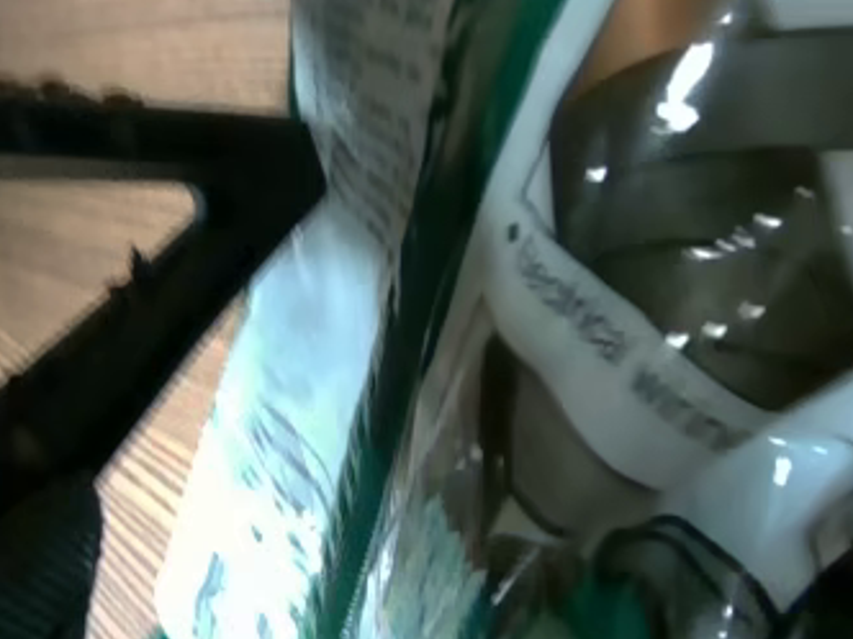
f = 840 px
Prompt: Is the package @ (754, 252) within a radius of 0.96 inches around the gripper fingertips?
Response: no

